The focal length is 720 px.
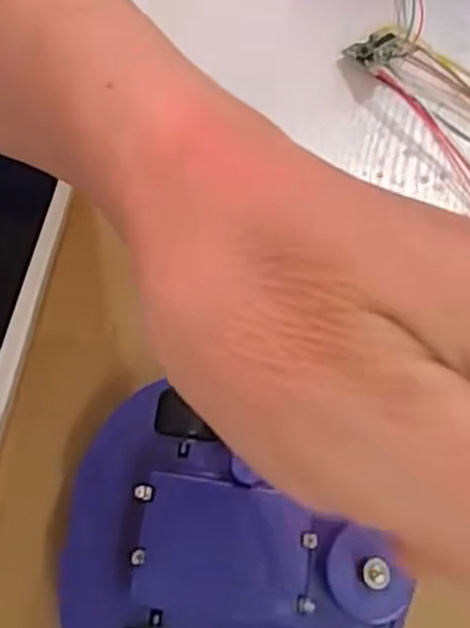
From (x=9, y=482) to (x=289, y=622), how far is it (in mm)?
106

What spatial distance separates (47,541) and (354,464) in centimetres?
19.7

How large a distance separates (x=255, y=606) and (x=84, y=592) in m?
0.05

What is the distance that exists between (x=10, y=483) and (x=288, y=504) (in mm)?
100

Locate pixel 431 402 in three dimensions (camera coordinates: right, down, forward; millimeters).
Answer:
(25, 10, 97)

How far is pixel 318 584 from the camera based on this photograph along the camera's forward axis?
0.25 m

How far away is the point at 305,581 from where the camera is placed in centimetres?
24.7

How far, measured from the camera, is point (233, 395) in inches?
4.22

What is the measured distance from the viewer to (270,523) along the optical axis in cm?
24.9

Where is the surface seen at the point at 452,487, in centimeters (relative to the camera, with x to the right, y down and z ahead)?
(2.7, 2.0, 9.6)

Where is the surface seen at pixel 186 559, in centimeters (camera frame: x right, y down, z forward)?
(-1.5, 7.2, 24.8)

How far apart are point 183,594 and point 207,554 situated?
1.3 cm

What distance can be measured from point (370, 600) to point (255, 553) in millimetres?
37

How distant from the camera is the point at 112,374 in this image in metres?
0.28

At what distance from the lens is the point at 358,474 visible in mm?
100

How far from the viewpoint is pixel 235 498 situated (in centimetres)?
25.0

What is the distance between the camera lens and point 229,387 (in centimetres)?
10.7

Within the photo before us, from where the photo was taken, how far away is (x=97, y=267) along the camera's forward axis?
0.929 ft
